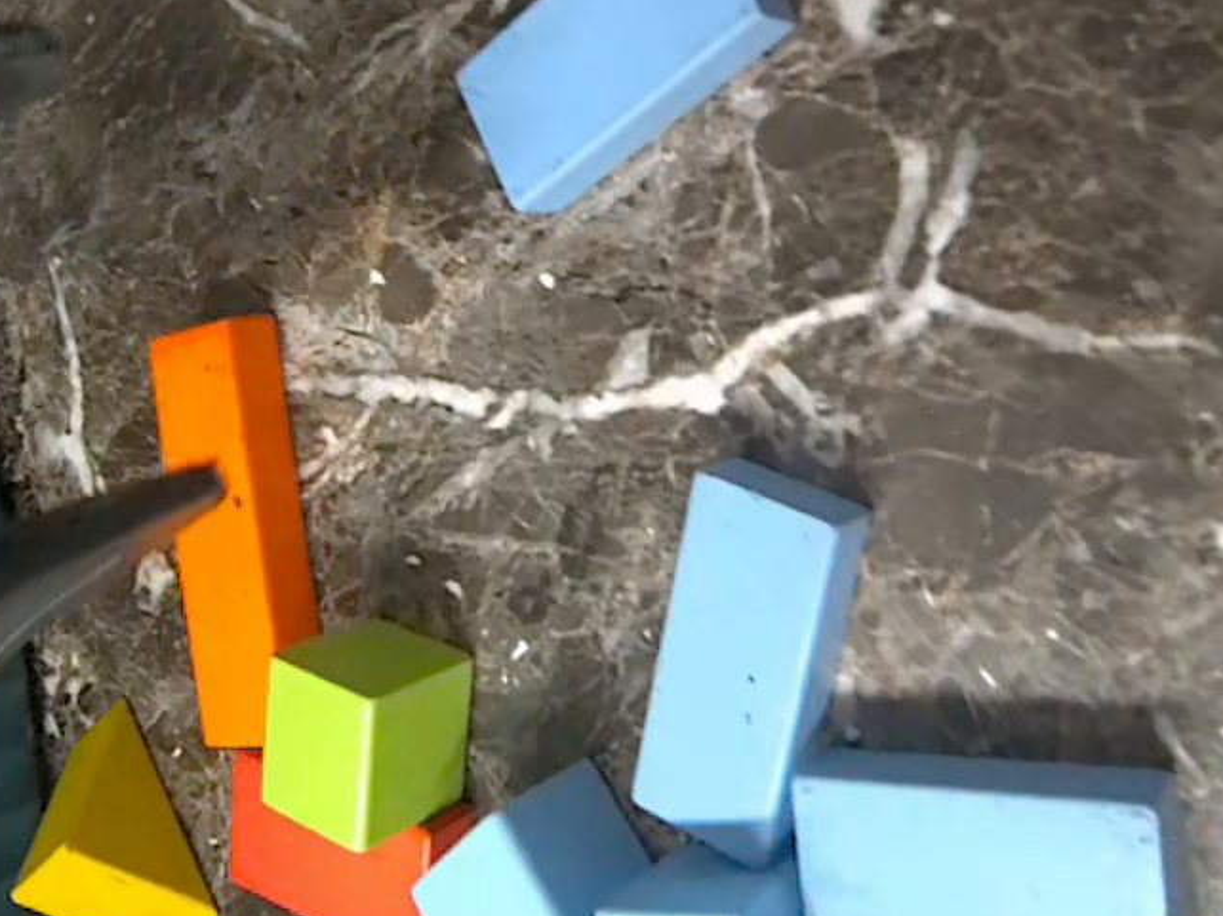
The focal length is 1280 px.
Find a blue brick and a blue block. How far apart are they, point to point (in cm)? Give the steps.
Blue brick: at (970, 865), depth ≈ 20.1 cm
Blue block: at (665, 8), depth ≈ 21.9 cm
Gap across the image ≈ 13.9 cm
Depth gap = 21.9 − 20.1 = 1.8 cm
Distance = √(gap across the image² + depth gap²) = √(13.9² + 1.8²) = 14.0 cm
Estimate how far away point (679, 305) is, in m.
0.24
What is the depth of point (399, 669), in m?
0.26
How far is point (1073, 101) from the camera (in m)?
0.20
